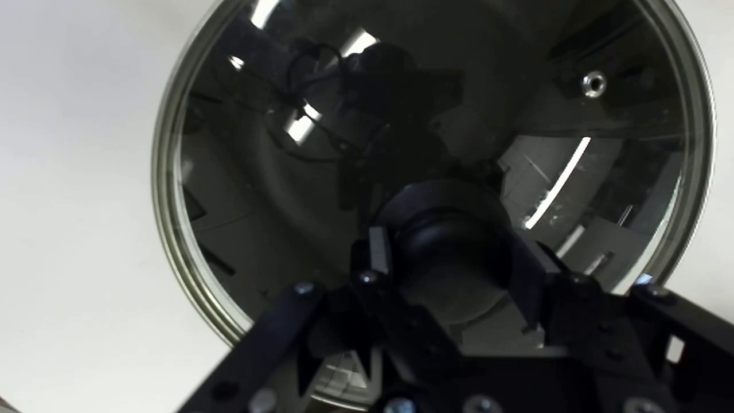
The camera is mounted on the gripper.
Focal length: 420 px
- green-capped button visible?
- no
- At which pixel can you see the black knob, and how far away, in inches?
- <451, 241>, 5.8 inches
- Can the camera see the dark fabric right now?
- no
